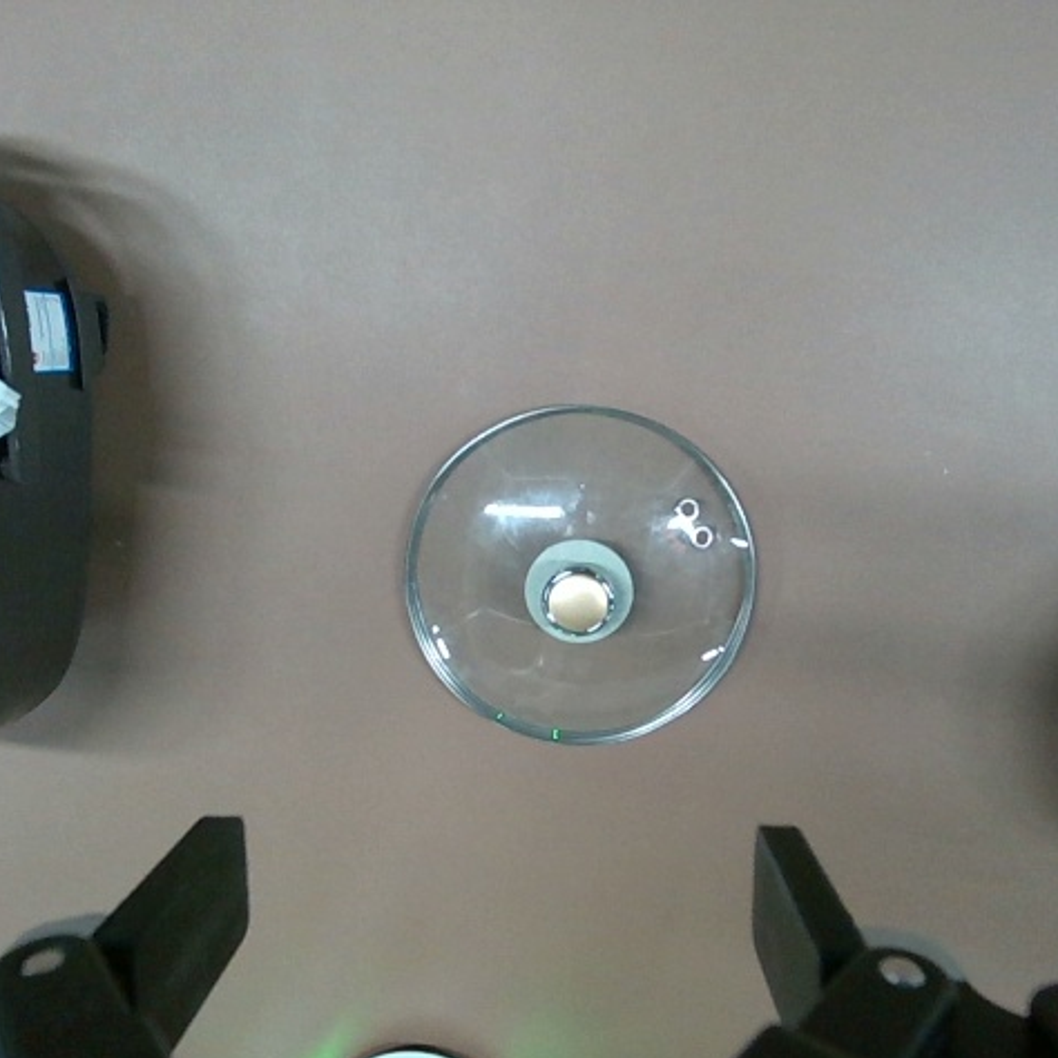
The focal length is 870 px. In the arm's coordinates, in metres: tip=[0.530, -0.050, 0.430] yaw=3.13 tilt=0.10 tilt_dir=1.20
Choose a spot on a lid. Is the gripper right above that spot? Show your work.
Lid: at (581, 563)
Going straight down, the gripper lands at: (563, 520)
Gap right in the image: about 0.011 m
Gap up in the image: about -0.023 m
Image right, in the arm's axes = (cos(yaw), sin(yaw)) = (cos(3.13), sin(3.13)) = (-1.000, 0.012)
Image up, in the arm's axes = (-sin(yaw), cos(yaw)) = (-0.012, -1.000)
Move = gap right * image right + gap up * image up = 0.011 * (-1.000, 0.012) + (-0.023) * (-0.012, -1.000) = (-0.011, 0.023) m
New position = tip + move = (0.530, -0.050) + (-0.011, 0.023) = (0.519, -0.027) m
Distance to move = sqrt((-0.011)^2 + 0.023^2) = 0.025 m
Lined up (within 0.02 m)? 0.025 >= 0.02, so no
